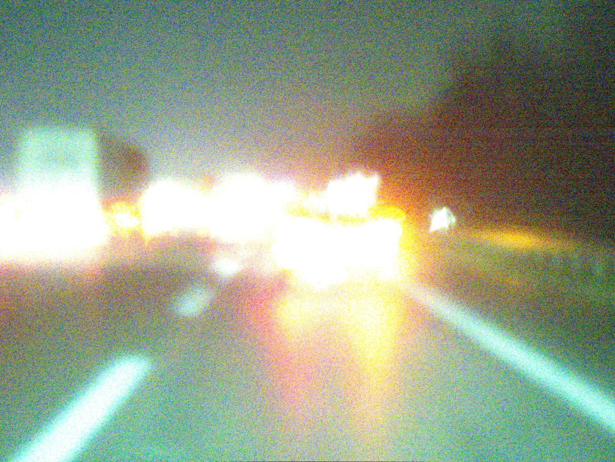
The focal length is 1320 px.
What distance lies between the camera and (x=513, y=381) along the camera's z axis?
11.7 m

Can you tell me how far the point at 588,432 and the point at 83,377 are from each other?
4781mm

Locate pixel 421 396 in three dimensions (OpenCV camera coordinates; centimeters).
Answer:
(91, 131, 1055)

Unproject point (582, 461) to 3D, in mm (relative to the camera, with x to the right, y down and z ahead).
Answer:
(1634, 1355, 7817)

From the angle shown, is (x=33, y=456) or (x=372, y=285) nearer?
(x=33, y=456)

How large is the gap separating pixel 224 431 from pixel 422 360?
4.43 meters

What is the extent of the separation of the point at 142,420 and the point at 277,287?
38.0ft

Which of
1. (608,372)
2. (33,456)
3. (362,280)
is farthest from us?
(362,280)

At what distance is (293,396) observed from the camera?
10.4m

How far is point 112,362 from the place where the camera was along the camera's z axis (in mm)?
13043

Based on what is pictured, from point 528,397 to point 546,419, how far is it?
47.6 inches

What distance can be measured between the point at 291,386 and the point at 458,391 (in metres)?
1.39

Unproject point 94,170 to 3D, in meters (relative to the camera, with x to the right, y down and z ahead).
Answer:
(-6.83, -1.93, 42.31)

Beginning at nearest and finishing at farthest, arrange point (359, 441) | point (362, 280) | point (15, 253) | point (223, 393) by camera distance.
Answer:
point (359, 441) → point (223, 393) → point (362, 280) → point (15, 253)

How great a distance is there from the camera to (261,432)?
9007 millimetres

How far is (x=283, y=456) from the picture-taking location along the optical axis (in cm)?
801

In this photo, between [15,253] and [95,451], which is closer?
[95,451]

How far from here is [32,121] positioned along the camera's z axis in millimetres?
42189

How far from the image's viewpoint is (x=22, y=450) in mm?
8158

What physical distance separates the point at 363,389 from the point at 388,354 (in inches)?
97.8

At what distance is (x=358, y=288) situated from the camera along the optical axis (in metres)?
21.0

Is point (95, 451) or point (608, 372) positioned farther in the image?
point (608, 372)

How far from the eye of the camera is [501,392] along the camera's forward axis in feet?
35.7
